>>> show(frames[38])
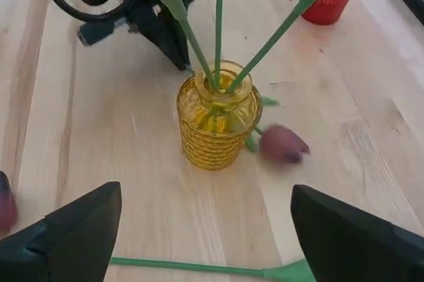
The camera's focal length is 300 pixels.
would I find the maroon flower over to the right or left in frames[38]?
right
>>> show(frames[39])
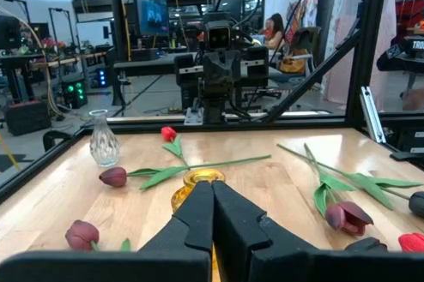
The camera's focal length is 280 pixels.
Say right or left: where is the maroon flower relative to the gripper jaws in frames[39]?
left
